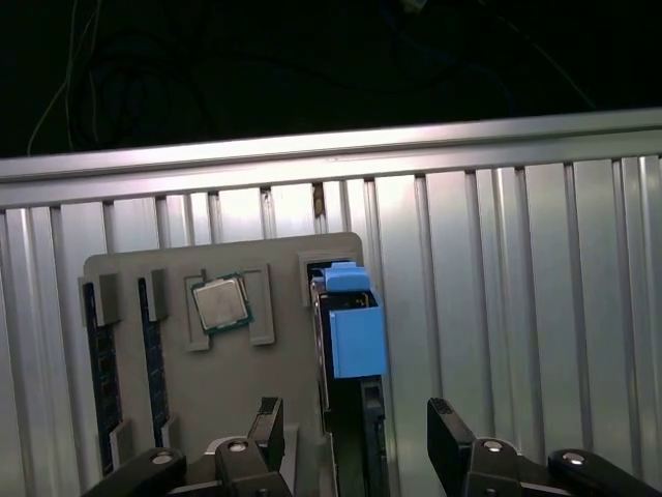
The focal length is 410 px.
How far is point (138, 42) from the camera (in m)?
1.029
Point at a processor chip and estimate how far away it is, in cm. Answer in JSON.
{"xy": [221, 302], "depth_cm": 29.2}
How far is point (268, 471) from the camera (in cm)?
9.1
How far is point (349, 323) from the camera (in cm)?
15.6
